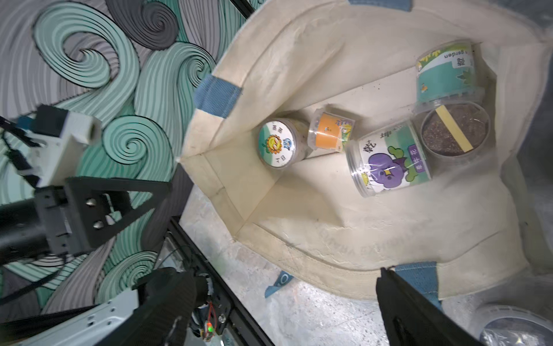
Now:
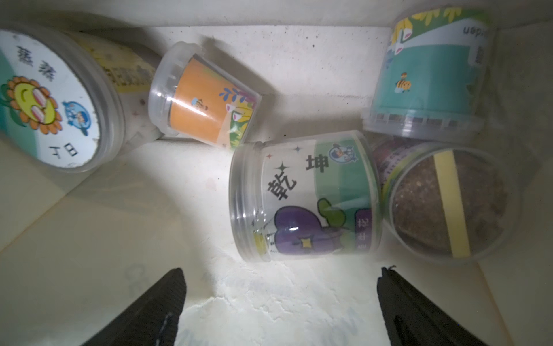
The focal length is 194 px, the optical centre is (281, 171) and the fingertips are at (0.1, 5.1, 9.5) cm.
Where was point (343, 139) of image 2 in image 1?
[400, 122]
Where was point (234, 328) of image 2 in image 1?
[358, 238]
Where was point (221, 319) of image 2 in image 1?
[350, 235]
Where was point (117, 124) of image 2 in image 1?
[298, 145]
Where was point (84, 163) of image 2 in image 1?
[287, 162]
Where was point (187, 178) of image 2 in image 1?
[320, 175]
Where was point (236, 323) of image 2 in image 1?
[359, 236]
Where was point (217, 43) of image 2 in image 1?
[331, 105]
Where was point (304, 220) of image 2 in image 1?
[383, 159]
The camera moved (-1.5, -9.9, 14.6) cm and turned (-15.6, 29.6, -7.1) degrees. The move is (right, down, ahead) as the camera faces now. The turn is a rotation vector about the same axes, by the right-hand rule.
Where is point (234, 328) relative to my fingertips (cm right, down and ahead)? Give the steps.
Same point in image 1: (358, 238)
Lens distortion: small
With the camera's turn undone = (358, 238) rotated by (15.6, -29.6, 7.1) degrees = (248, 182)
Shift in y = 182 - 328 = -146 px
Pixels from centre = 182 - 171 = 11 px
Depth = (focal length · move down - pixels from centre · move ahead) / shift = (194 · (-9.9) - 11 · 14.6) / (-146) = (-1920.6 - 160.6) / (-146) = -2081.2 / (-146) = 14.3 cm
Right of the camera ≈ -3.5 cm
Down from the camera ≈ 10.9 cm
From the fingertips = (right, down, depth) - fingertips = (-3.5, 10.9, 14.3) - (0.1, 5.1, 9.5) = (-3.6, 5.8, 4.8) cm
Between the fingers? no
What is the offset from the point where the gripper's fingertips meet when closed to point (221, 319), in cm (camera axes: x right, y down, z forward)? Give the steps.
Same point in image 1: (350, 235)
Lens distortion: small
With the camera's turn undone = (350, 235) rotated by (15.6, -29.6, 7.1) degrees = (241, 179)
Shift in y = 179 - 319 = -140 px
Pixels from centre = 179 - 171 = 8 px
Depth = (focal length · move down - pixels from centre · move ahead) / shift = (194 · (-9.9) - 8 · 14.6) / (-140) = (-1920.6 - 116.8) / (-140) = -2037.4 / (-140) = 14.6 cm
Right of the camera ≈ -4.5 cm
Down from the camera ≈ 10.4 cm
From the fingertips = (right, down, depth) - fingertips = (-4.5, 10.4, 14.6) - (0.1, 5.1, 9.5) = (-4.6, 5.3, 5.1) cm
Between the fingers? no
